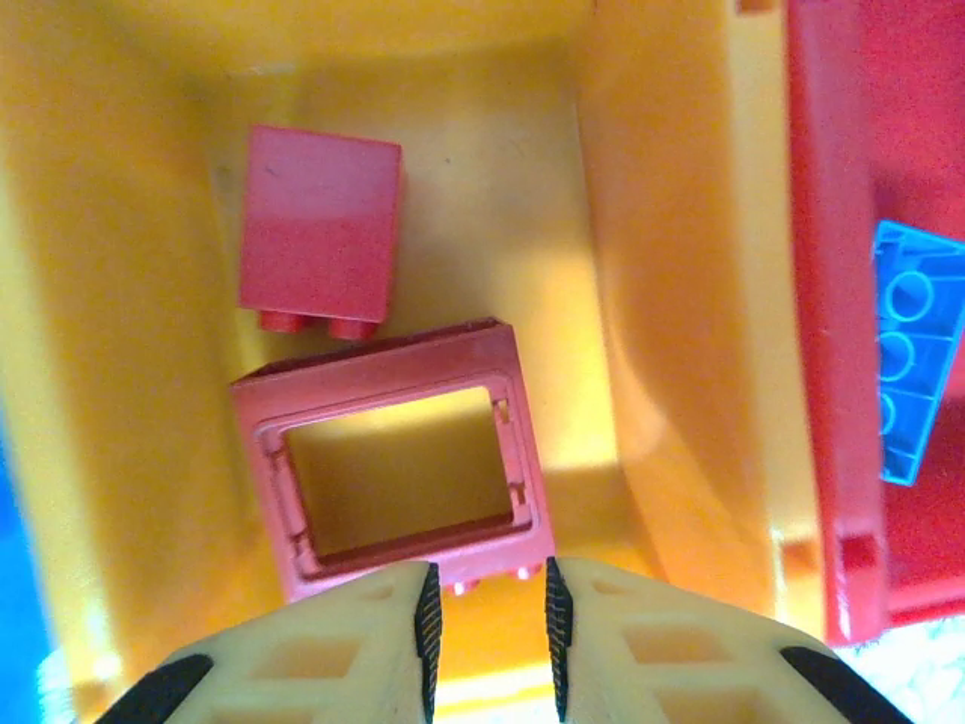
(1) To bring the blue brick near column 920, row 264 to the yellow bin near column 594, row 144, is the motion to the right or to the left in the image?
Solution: left
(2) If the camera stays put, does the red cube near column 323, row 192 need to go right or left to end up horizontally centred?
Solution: right
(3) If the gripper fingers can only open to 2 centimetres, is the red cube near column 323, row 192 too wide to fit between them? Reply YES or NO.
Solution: YES
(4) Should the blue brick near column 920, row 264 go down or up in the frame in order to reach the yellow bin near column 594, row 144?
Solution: up
